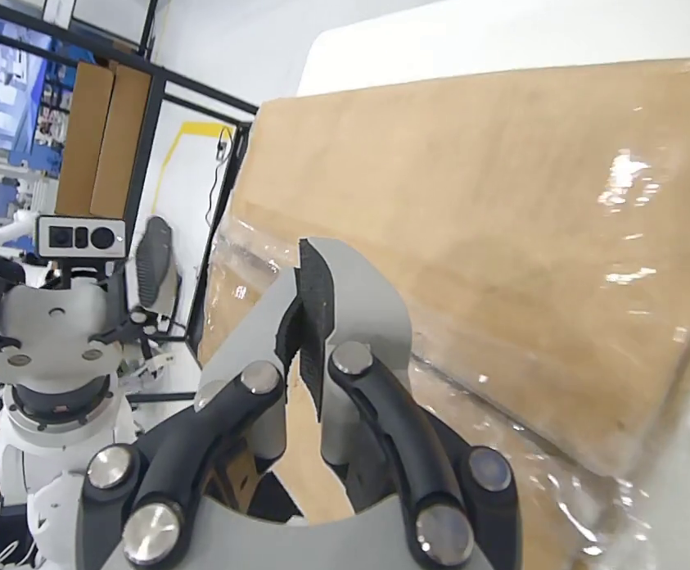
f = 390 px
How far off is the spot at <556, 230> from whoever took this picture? 5.6 in
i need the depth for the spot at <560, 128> 5.6 in
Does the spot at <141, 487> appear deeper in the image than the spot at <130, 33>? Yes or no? no
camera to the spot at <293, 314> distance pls 4.1 in
